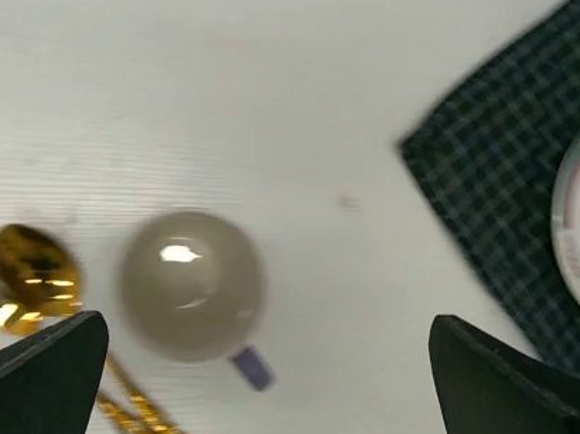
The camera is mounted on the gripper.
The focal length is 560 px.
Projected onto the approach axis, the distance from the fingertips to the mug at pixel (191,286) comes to ten centimetres.
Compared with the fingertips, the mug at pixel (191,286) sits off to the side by five centimetres to the left.
